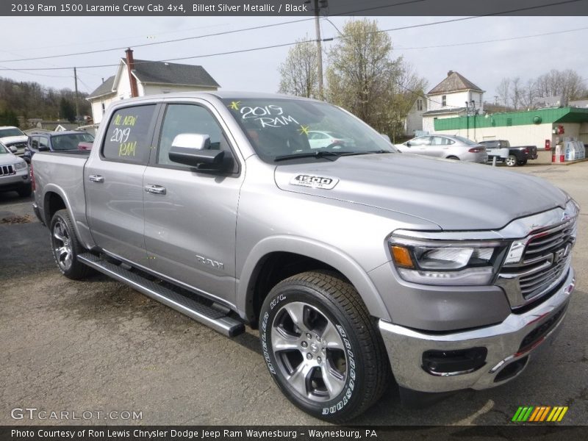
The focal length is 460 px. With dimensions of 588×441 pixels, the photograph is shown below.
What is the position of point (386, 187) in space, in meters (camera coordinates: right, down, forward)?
(0.49, -0.17, 2.42)

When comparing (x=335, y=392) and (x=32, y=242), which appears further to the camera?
(x=32, y=242)

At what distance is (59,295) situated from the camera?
4.82m

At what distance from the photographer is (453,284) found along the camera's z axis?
81.7 inches

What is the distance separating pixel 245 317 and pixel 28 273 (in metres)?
3.98

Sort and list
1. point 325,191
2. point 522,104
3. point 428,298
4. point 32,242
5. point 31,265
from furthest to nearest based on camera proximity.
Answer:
point 522,104 → point 32,242 → point 31,265 → point 325,191 → point 428,298

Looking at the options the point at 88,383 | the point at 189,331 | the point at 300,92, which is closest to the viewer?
the point at 88,383

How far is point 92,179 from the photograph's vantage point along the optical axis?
14.1ft

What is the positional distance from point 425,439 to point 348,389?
0.53 meters

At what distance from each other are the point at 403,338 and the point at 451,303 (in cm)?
28

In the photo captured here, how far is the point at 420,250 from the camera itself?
2.10 meters

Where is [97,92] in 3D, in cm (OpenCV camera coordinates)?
(-2260, -1474, 5266)

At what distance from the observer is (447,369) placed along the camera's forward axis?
2.14 m

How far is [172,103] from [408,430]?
2.85 meters

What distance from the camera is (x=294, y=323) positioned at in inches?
107

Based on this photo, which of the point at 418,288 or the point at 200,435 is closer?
the point at 418,288

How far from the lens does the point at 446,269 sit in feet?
6.88

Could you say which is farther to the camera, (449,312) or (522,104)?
(522,104)

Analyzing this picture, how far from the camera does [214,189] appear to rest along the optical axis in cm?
302

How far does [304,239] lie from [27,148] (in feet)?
56.8

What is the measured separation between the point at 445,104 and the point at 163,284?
211ft

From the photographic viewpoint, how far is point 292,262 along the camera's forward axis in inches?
114

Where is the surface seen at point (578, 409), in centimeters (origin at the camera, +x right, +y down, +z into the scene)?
(167, 110, 268)
